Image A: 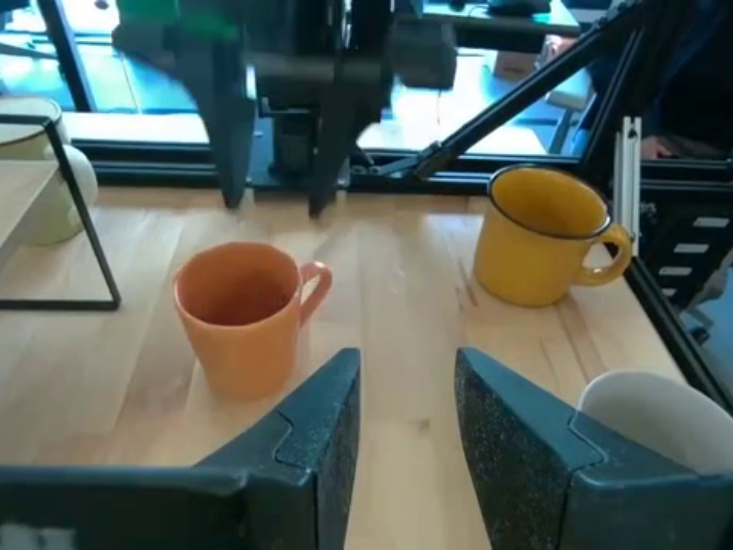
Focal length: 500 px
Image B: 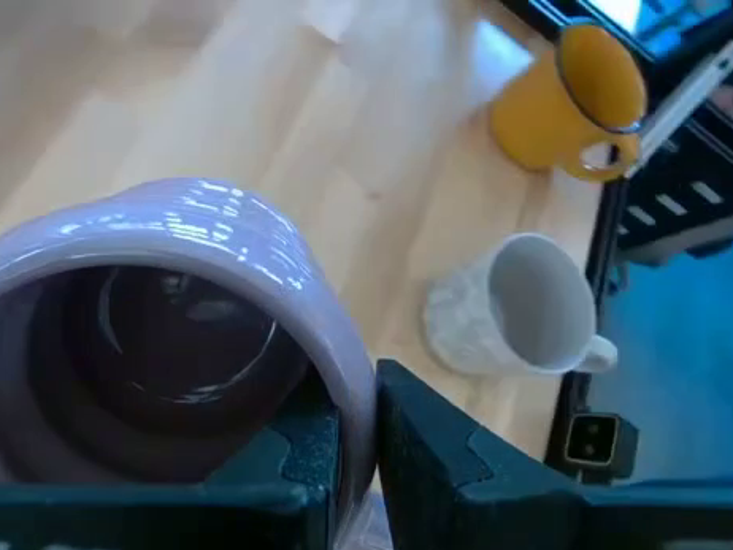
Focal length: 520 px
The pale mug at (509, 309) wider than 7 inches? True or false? False.
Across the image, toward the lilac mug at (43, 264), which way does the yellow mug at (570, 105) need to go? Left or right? left
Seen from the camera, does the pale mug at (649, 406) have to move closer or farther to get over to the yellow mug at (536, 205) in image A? farther
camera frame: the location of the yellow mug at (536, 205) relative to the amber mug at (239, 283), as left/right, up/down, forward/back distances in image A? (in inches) right by 10.6, then up by 3.0, then forward by 4.3
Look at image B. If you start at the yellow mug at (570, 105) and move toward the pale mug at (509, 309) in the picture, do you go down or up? down
